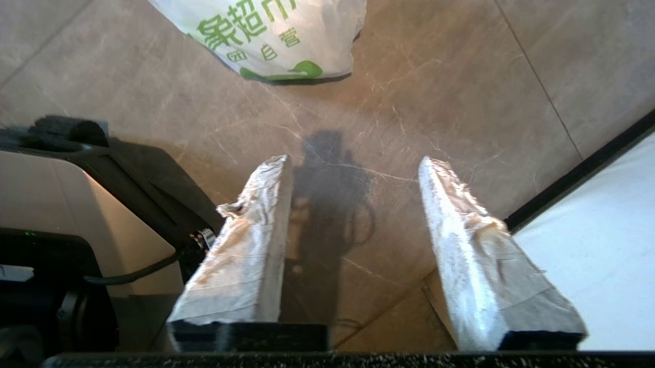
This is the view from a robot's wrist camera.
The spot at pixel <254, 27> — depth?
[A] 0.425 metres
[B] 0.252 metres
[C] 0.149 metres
A
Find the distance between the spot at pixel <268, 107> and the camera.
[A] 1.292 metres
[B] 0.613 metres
B
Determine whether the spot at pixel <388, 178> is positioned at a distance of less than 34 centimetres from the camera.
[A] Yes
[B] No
B
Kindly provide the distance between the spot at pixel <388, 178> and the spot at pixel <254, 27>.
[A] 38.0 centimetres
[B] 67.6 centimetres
A
